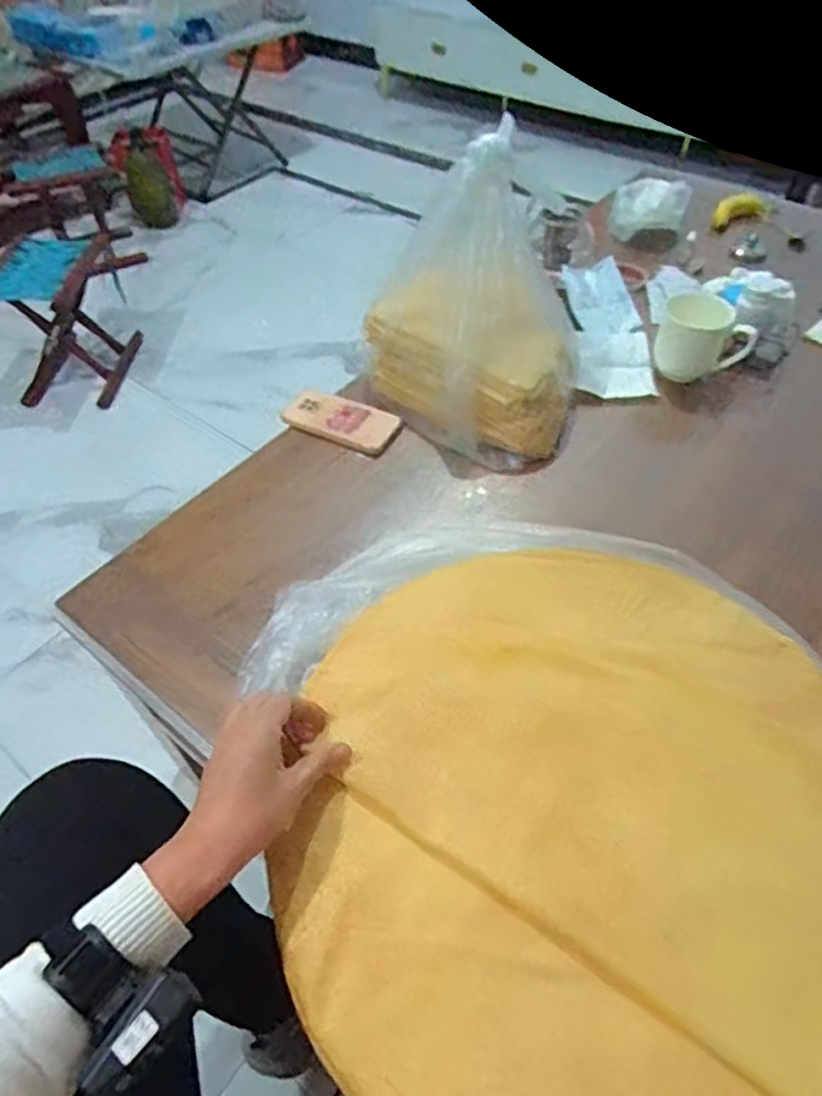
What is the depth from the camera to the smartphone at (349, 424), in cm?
95.5
